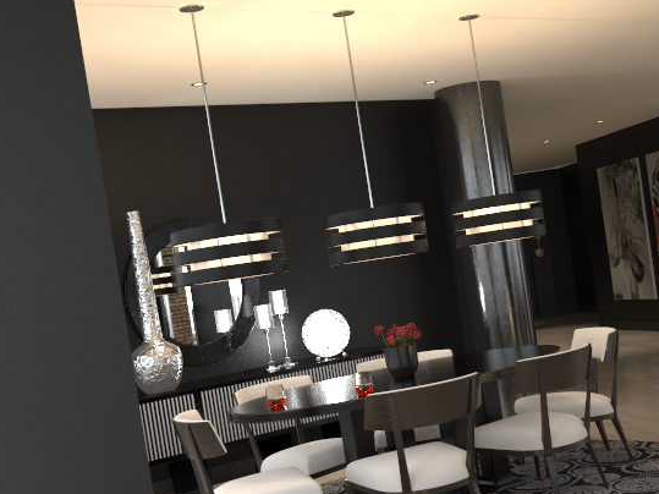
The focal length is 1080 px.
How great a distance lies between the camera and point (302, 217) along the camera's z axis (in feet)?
27.7

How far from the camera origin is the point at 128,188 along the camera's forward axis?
7.66 m

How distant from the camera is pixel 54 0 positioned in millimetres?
1982

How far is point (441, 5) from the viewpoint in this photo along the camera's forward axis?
19.6 feet

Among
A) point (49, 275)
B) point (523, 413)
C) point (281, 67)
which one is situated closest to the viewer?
point (49, 275)

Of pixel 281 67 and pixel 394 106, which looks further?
pixel 394 106

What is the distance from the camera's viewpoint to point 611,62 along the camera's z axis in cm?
875

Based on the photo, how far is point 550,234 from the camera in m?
20.0

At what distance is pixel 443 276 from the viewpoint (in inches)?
361

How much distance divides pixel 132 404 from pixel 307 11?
4039mm

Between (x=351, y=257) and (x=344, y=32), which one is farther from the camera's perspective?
(x=344, y=32)

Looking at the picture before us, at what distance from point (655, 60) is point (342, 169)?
2773mm

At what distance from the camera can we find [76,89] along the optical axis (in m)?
1.99

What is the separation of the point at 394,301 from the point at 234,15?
3.78 m

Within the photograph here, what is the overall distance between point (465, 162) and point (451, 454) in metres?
3.99

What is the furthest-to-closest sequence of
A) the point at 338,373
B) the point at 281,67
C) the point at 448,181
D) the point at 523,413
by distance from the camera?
the point at 448,181
the point at 338,373
the point at 281,67
the point at 523,413

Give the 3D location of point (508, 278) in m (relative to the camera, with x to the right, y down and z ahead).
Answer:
(1.45, 0.25, 8.68)

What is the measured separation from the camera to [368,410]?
4.92 metres

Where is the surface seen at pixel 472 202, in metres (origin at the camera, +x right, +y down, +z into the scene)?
(0.81, -0.25, 6.10)

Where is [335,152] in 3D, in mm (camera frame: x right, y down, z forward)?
(54, -750, 8686)

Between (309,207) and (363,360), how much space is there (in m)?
1.35

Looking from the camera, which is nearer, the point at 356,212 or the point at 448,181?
the point at 356,212

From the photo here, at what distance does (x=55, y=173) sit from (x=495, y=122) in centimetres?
710
